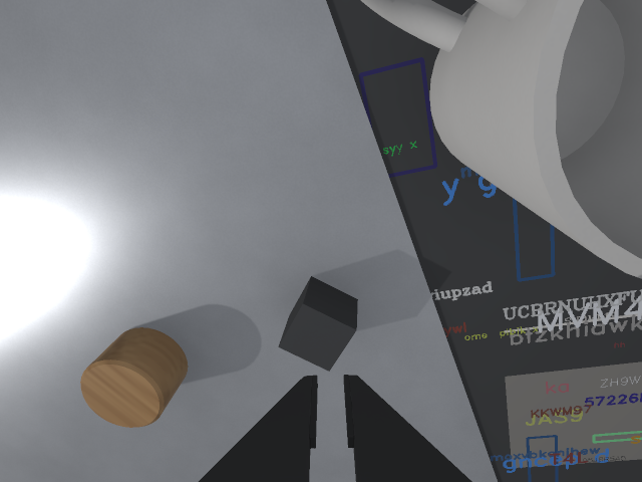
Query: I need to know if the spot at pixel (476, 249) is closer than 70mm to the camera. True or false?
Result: False
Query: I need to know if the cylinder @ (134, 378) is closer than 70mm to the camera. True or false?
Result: False
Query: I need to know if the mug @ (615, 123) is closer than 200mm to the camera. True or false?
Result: True
